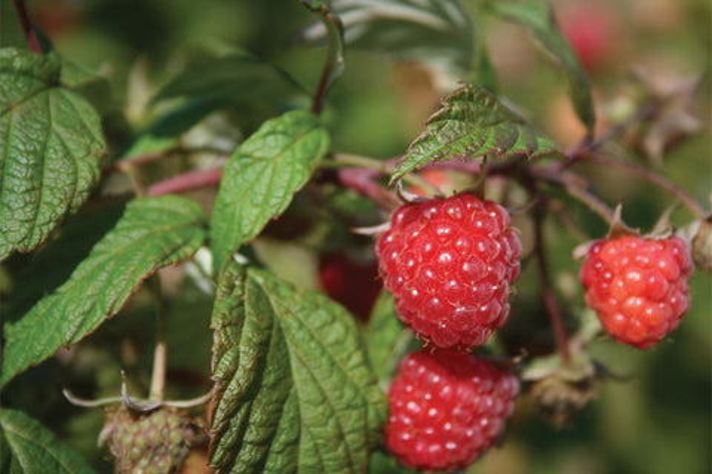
Q: Depth to the raspberry located at (450, 268), please. Give it in cm.
A: 14.3 centimetres.
Q: how far apart the young leaf located at (473, 132) and the fruit stalk located at (548, 288)
Give it in cm.
A: 4.5 centimetres.
Q: how far is the raspberry located at (450, 268) from pixel (662, 320) in real life
Give it in cm.
A: 3.2 centimetres.
Q: the depth at the fruit stalk located at (548, 288)? Give it in cm.
A: 17.4 centimetres.
Q: Need depth of the young leaf located at (473, 132) from the camera. Give it in cm.
A: 13.7 centimetres.
